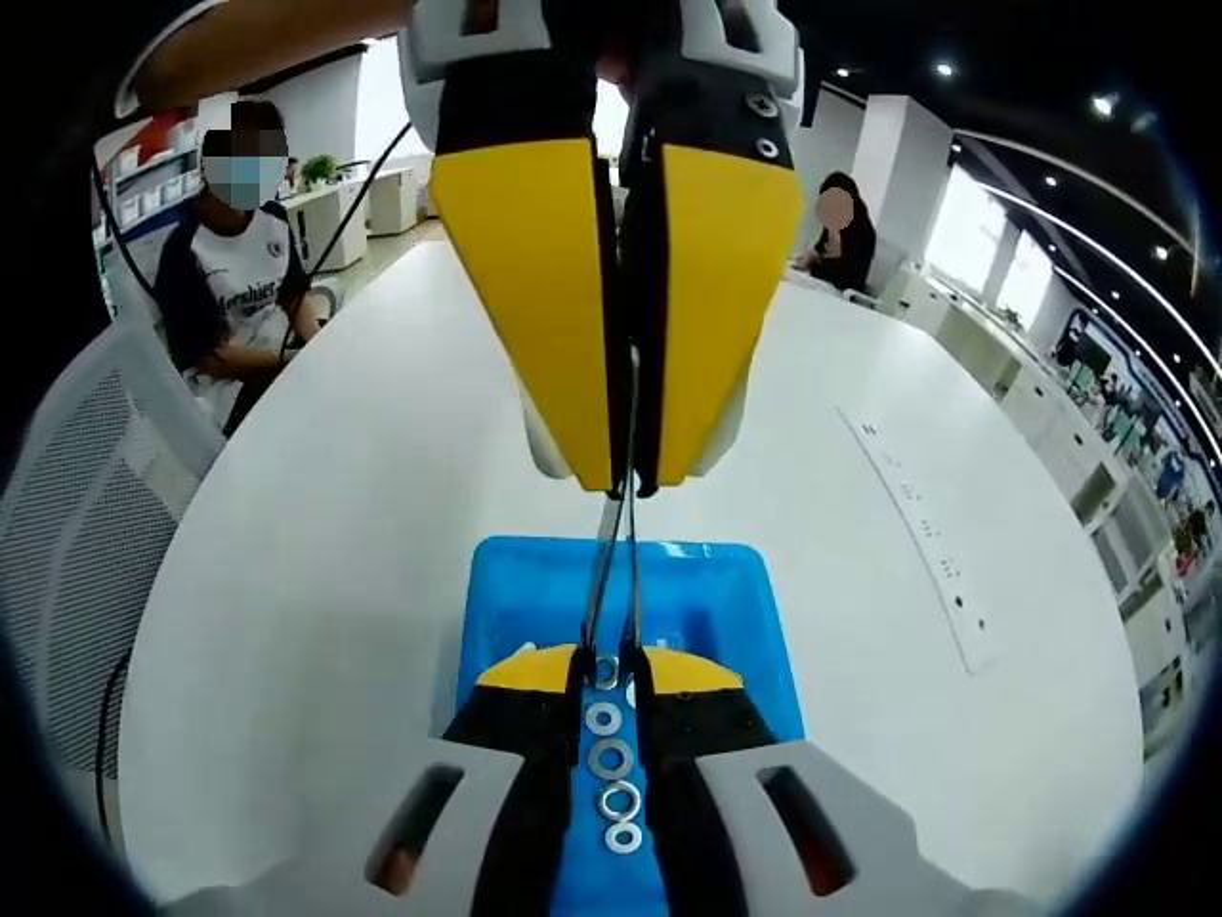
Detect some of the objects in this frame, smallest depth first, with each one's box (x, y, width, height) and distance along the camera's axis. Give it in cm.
1. blue plastic tray: [456, 537, 348, 380]; 18.4 cm
2. gray mesh chair: [865, 239, 44, 59]; 163.3 cm

